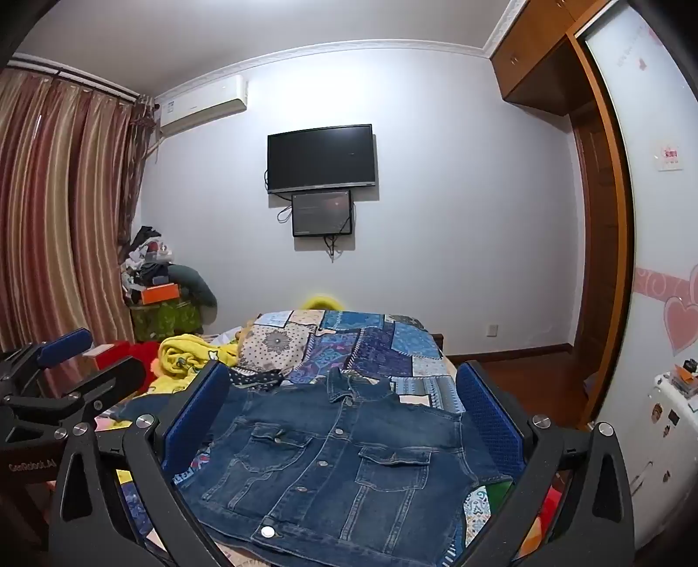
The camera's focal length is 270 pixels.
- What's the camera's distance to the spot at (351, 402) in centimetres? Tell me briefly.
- It's 60.2 centimeters away.
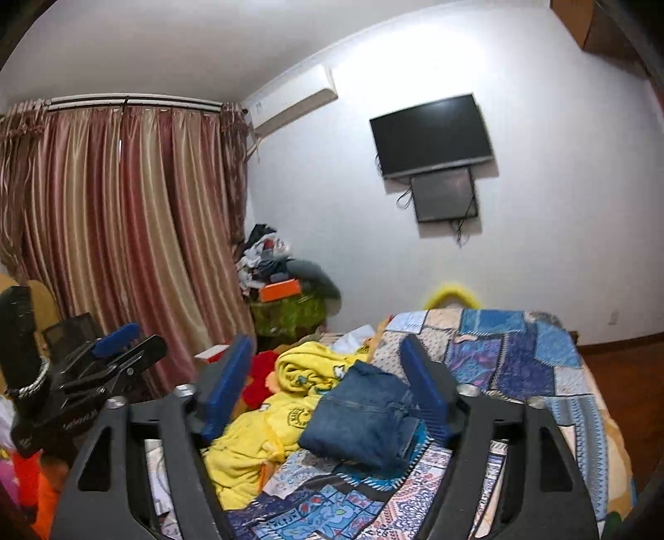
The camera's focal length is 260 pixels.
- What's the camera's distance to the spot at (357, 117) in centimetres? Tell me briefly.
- It's 158.4 centimeters away.
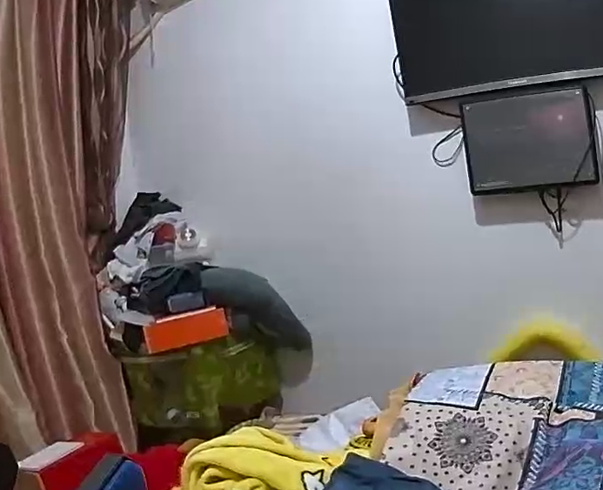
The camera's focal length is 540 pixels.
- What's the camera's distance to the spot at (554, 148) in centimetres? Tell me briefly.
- It's 140.8 centimeters away.
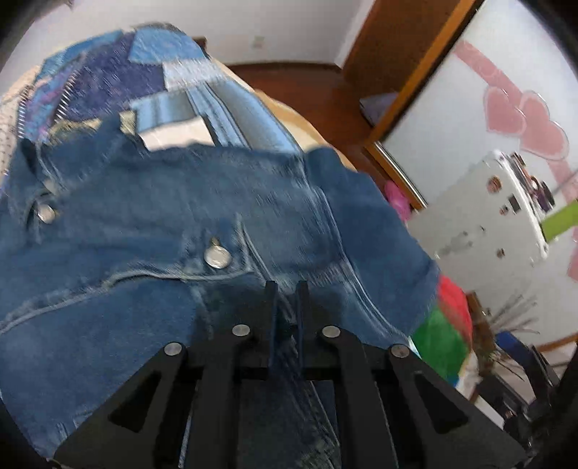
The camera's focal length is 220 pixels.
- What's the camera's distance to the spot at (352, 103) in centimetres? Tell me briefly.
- It's 142.7 centimeters away.
